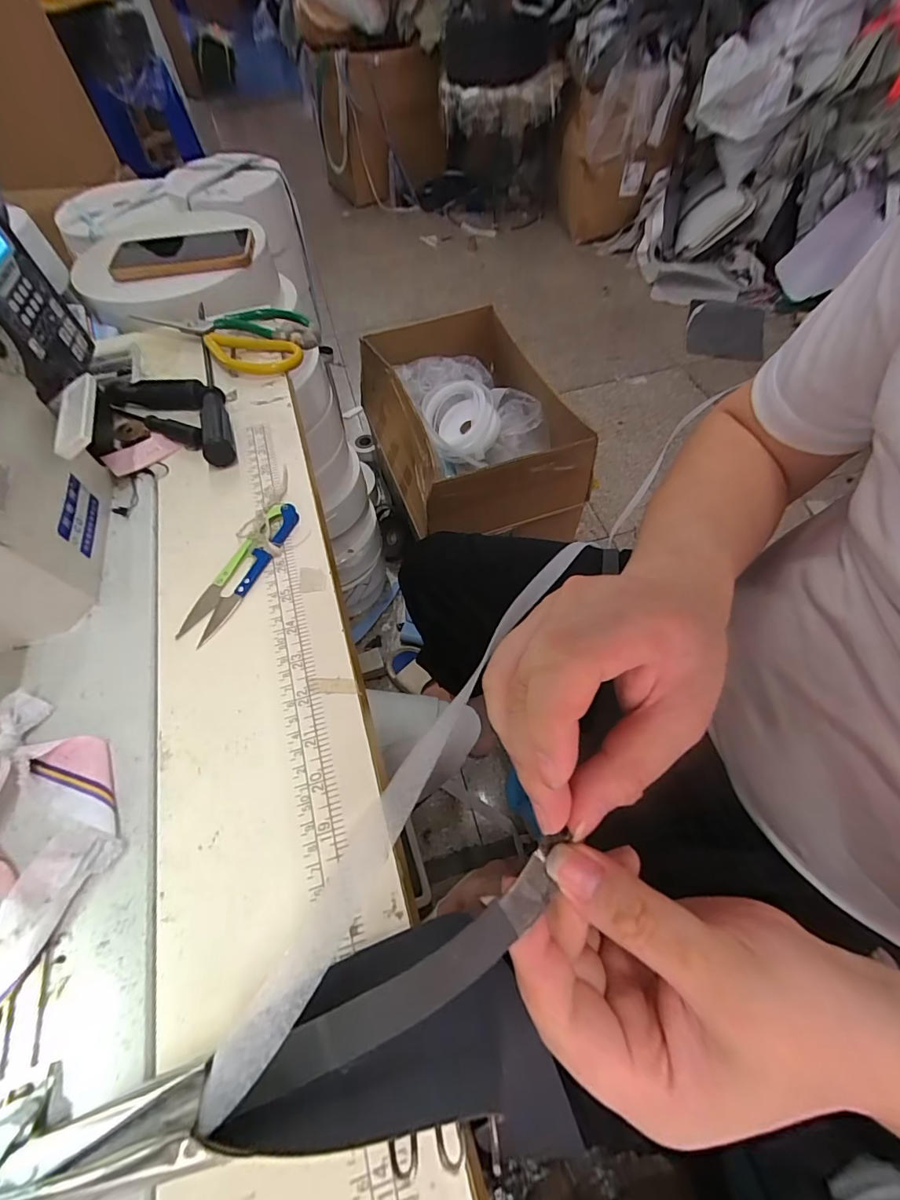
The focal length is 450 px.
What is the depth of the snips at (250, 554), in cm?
32.6
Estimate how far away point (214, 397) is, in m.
0.42
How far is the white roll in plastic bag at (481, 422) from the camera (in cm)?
104.0
